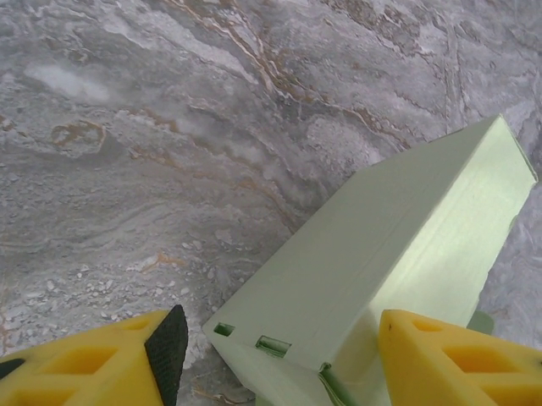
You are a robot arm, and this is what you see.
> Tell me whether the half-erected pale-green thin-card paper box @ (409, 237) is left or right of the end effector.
Right, as far as I can tell.
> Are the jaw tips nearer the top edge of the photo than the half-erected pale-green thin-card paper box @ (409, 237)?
No.
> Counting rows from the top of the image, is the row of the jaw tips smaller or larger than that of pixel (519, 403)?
The row number is smaller for the jaw tips.
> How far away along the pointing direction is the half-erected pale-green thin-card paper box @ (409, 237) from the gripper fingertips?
About 2 cm along the axis.
